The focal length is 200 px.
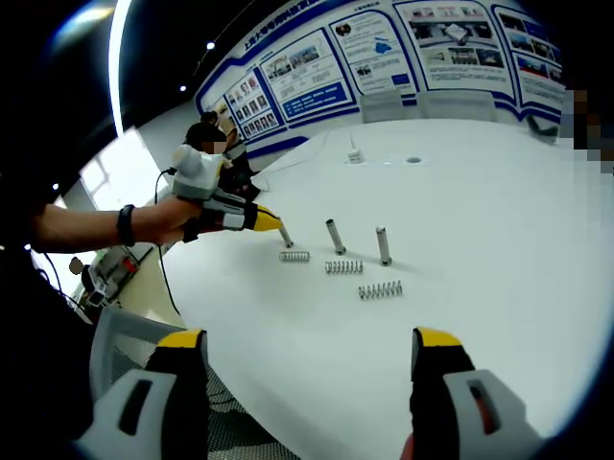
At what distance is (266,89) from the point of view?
2328mm

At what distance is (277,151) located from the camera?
10.450 ft

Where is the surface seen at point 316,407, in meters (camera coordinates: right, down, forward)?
(0.005, 0.165, 0.143)

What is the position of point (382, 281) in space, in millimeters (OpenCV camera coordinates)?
(88, 54, 234)

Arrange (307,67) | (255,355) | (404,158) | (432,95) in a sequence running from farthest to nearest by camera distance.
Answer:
(307,67)
(432,95)
(404,158)
(255,355)

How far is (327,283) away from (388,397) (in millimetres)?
166

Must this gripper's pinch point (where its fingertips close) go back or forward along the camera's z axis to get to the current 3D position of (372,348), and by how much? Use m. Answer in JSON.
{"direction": "forward", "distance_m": 0.050}

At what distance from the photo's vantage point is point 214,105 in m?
3.138

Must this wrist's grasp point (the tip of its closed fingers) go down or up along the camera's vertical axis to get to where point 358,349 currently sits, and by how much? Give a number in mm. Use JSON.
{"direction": "down", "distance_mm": 53}

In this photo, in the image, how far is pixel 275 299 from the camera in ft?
0.904

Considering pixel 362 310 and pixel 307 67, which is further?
pixel 307 67

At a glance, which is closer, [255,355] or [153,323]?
[255,355]

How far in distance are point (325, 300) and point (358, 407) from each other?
0.139m

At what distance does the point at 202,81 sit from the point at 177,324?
4.326 meters

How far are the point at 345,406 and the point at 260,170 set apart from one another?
4092mm

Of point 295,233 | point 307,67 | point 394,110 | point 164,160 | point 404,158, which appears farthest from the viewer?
point 164,160

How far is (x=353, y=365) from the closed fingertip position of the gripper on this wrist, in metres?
0.087

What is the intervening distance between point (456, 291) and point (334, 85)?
2462 mm

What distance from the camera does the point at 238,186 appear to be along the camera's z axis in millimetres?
631

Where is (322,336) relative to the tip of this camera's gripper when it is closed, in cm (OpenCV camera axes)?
(1.0, 5.0, 8.1)

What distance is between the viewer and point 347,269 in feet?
0.878

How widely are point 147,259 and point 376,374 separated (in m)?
4.598

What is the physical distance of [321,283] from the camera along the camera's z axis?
26.9cm

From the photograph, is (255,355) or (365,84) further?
(365,84)

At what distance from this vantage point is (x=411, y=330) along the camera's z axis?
17.2cm

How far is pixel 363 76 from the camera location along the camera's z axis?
5.170ft

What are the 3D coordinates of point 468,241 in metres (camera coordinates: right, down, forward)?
(0.218, 0.005, 0.216)
